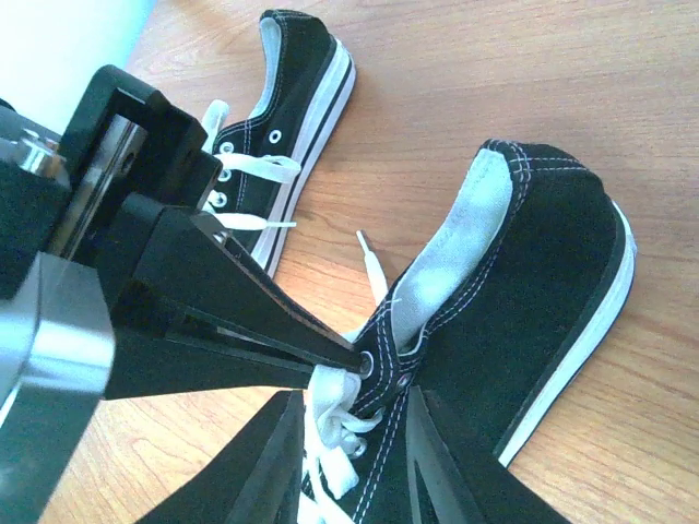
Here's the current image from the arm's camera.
Pick the farther one: pixel <523, 40> or pixel <76, 226>. Answer in a sentence. -> Of pixel <523, 40> and pixel <76, 226>, the more remote from the camera is pixel <523, 40>.
Which one is farther, camera-wise: pixel <35, 55> or pixel <189, 159>? Answer in a sentence. -> From the camera's viewpoint, the farther of pixel <35, 55> and pixel <189, 159> is pixel <35, 55>.
distance camera pixel <76, 204>
[inches] A rough figure will do. Answer in a sentence. -> The scene depth at pixel <76, 204> is 4 inches.
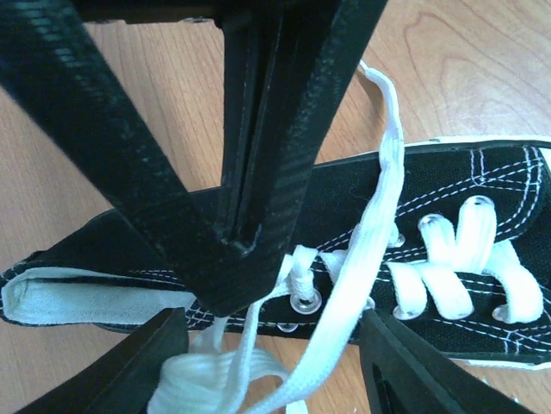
Pick the farther one: pixel <219, 294> or pixel <313, 200>. Answer in a sentence. -> Of pixel <219, 294> and pixel <313, 200>, the more remote from the camera is pixel <313, 200>.
Which one is farther, camera-wise: pixel <14, 271> or pixel <424, 367>? Answer in a sentence. -> From the camera's viewpoint, the farther of pixel <14, 271> and pixel <424, 367> is pixel <14, 271>.
distance camera pixel <489, 318>
[inches] A rough figure will do. Answer in a sentence. -> The scene depth at pixel <489, 318> is 4 inches.
